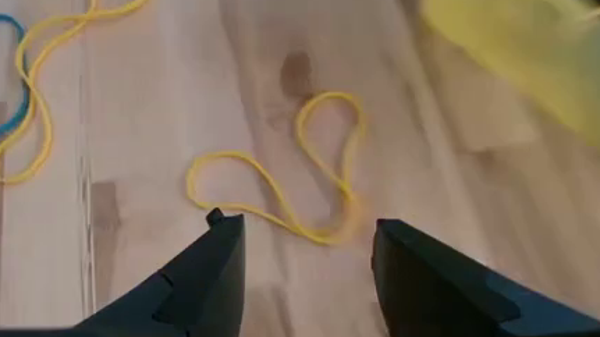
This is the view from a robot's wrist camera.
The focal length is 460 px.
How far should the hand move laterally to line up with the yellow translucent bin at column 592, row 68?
Right by 122 mm

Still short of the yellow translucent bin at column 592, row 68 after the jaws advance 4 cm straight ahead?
Yep

